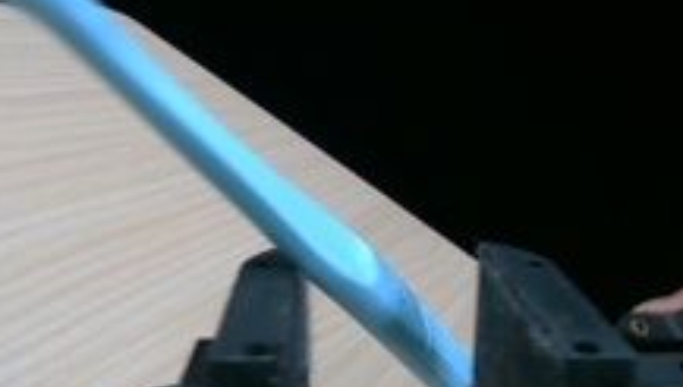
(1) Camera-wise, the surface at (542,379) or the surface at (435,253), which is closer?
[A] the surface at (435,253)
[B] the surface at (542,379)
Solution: B
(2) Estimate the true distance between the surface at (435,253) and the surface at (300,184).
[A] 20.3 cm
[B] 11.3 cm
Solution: B
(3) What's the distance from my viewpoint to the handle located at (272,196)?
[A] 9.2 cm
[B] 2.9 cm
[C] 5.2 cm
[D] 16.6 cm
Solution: A
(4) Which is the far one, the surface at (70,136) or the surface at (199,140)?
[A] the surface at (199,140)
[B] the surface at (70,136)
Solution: B
